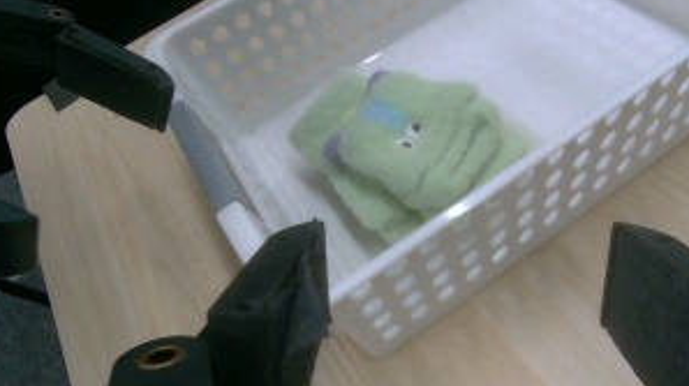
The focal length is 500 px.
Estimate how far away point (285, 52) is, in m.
0.32
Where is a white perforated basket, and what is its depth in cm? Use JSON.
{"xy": [613, 38], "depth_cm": 31.5}
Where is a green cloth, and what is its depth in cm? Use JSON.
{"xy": [405, 139], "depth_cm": 25.3}
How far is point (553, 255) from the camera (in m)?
0.25
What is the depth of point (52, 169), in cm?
36.6
